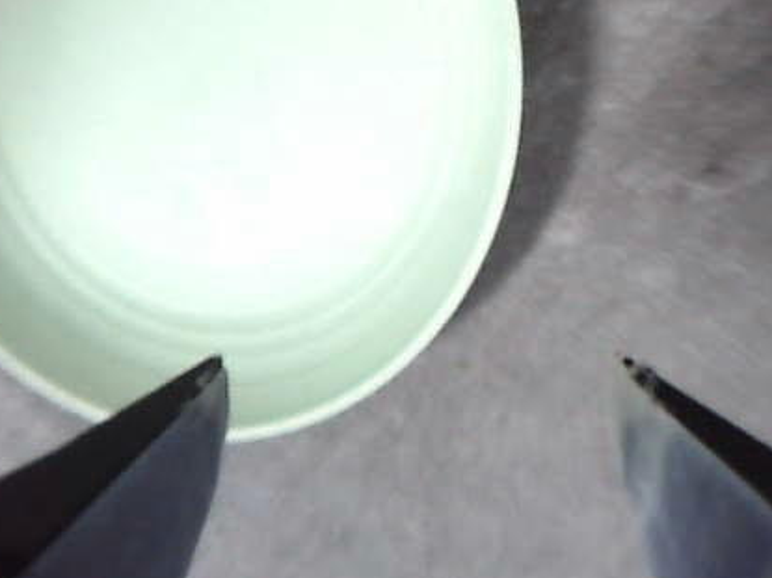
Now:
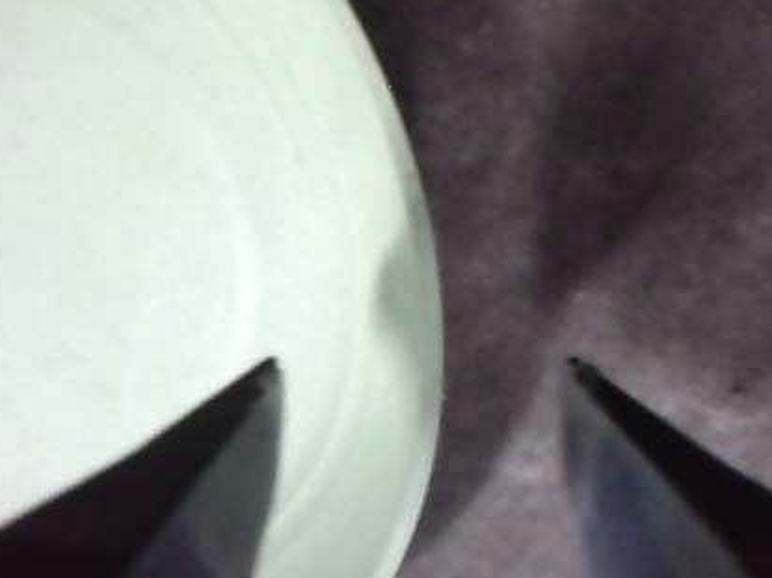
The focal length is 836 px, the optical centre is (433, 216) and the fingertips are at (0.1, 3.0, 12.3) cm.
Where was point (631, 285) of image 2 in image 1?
[642, 97]
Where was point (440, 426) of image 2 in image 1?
[504, 207]
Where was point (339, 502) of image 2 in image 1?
[416, 272]
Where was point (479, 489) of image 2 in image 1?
[527, 251]
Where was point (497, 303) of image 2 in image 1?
[550, 113]
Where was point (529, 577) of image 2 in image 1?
[559, 317]
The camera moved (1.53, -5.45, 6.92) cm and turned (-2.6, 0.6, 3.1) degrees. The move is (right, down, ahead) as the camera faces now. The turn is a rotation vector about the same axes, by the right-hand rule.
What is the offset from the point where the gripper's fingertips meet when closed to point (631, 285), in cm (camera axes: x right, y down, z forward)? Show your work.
In image 1: (642, 97)
Lens distortion: small
Without the rotation = (642, 97) rotated by (2.6, -0.6, -3.1) degrees = (627, 47)
Parallax in y = 47 - 285 = -238 px
Pixels from centre = 47 - 216 = -169 px
Depth = (focal length · move down - pixels from centre · move ahead) / parallax = (836 · (-5.45) - (-169) · 6.92) / (-238) = (-4556.2 - (-1169.48)) / (-238) = -3386.72 / (-238) = 14.2 cm
Right of the camera = (x - centre x) · depth / focal length = (631 - 433) · 14.2 / 836 = 3.4 cm
Down from the camera = (y - centre y) · depth / focal length = (285 - 216) · 14.2 / 836 = 1.2 cm
From the fingertips = (right, down, depth) - fingertips = (3.4, 1.2, 14.2) - (0.1, 3.0, 12.3) = (3.3, -1.8, 1.9) cm
Would the fingertips close on that exact spot? no
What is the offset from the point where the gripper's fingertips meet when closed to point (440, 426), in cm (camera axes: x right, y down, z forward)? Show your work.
In image 1: (504, 207)
Lens distortion: small
Without the rotation = (504, 207) rotated by (2.6, -0.6, -3.1) degrees = (494, 165)
Parallax in y = 165 - 426 = -261 px
Pixels from centre = 165 - 216 = -51 px
Depth = (focal length · move down - pixels from centre · move ahead) / parallax = (836 · (-5.45) - (-51) · 6.92) / (-261) = (-4556.2 - (-352.92)) / (-261) = -4203.28 / (-261) = 16.1 cm
Right of the camera = (x - centre x) · depth / focal length = (440 - 433) · 16.1 / 836 = 0.1 cm
Down from the camera = (y - centre y) · depth / focal length = (426 - 216) · 16.1 / 836 = 4.0 cm
From the fingertips = (right, down, depth) - fingertips = (0.1, 4.0, 16.1) - (0.1, 3.0, 12.3) = (0.0, 1.0, 3.8) cm
Would the fingertips close on that exact spot? no
